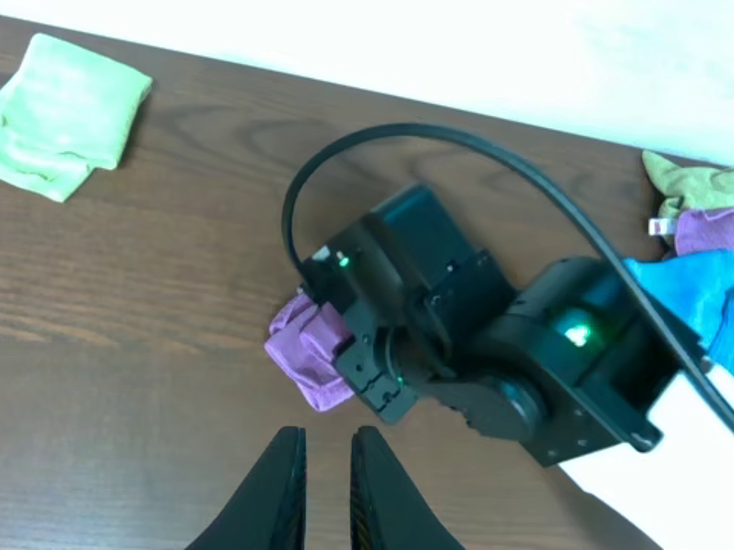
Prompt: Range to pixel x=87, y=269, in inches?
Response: approximately 17.6 inches

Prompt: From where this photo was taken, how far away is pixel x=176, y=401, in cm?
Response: approximately 43.7 centimeters

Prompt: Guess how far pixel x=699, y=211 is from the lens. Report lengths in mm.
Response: approximately 693 millimeters

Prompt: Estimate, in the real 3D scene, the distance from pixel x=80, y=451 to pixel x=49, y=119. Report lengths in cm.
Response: approximately 31.1 centimeters

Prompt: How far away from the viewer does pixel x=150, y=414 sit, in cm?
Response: approximately 42.6 centimeters

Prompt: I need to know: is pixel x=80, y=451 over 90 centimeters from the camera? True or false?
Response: false

